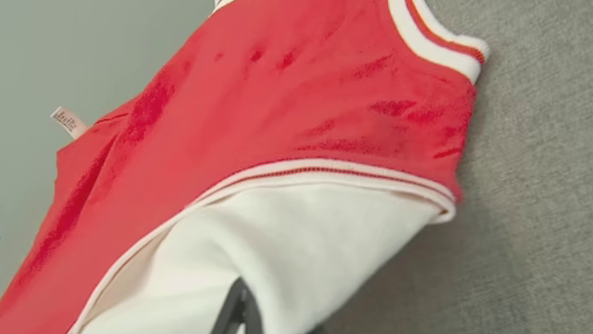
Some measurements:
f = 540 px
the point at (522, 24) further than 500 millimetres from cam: No
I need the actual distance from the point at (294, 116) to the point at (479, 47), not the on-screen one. 77 millimetres
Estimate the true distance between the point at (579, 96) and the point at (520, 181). 27 millimetres
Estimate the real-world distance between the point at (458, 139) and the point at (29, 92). 850 millimetres
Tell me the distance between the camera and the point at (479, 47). 189 millimetres
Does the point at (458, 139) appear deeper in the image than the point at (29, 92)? No
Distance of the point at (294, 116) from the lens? 235 millimetres
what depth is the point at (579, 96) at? 158 millimetres
